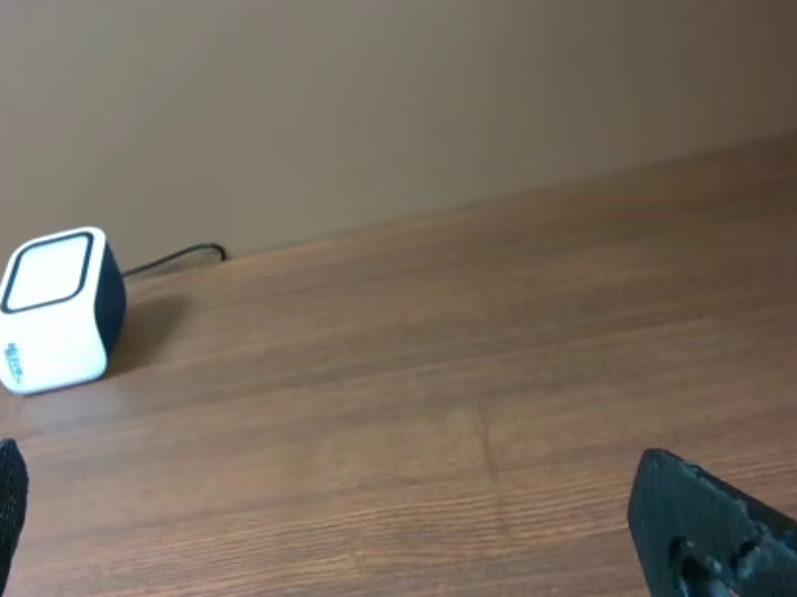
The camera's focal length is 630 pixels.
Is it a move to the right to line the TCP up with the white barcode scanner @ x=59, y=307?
No
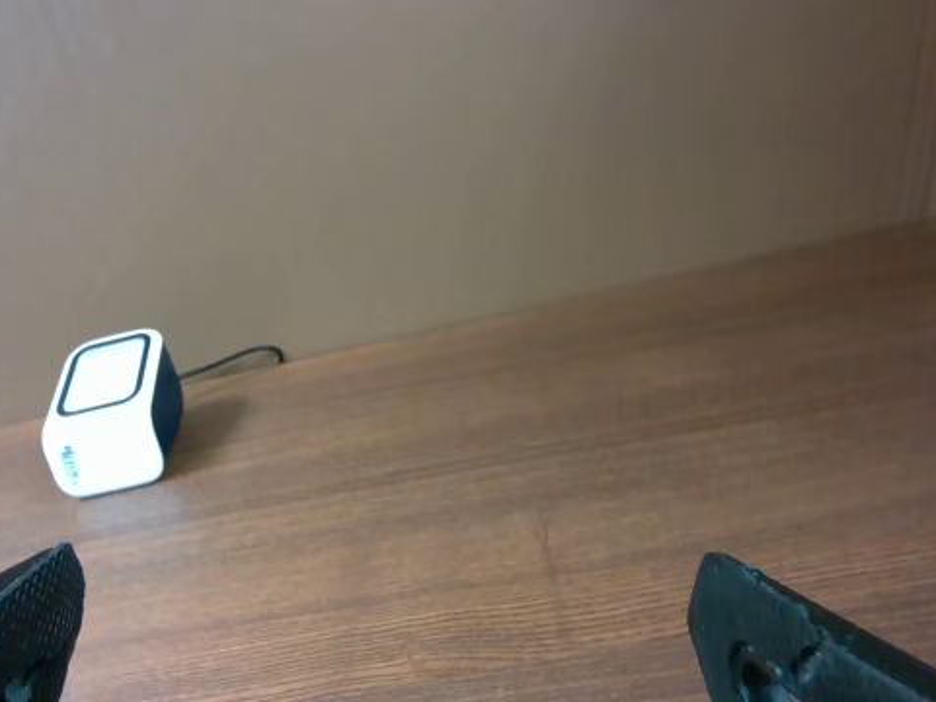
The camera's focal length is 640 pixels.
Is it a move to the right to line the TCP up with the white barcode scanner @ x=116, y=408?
No
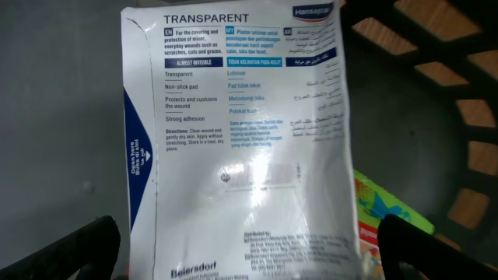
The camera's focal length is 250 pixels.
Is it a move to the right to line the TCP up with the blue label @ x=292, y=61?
Yes
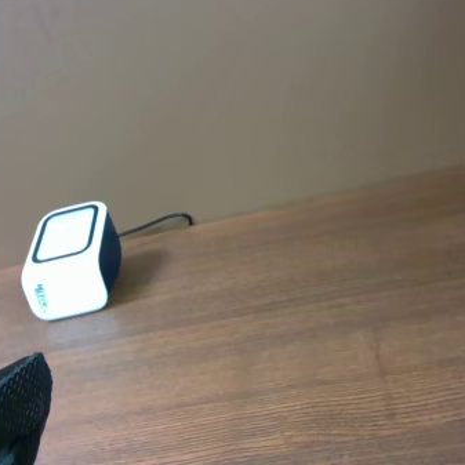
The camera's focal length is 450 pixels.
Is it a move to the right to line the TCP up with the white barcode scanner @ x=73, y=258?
No
